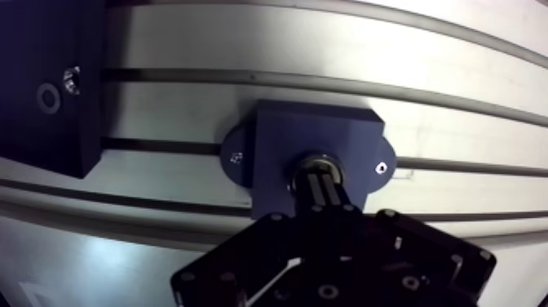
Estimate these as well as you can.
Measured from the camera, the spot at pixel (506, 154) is 20.5 centimetres away.
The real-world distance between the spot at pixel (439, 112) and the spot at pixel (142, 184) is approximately 22.2 centimetres.
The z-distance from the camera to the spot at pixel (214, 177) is 21.9 centimetres.
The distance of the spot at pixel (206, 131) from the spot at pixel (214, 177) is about 3.5 centimetres.
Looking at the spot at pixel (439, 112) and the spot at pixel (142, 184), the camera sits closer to the spot at pixel (439, 112).
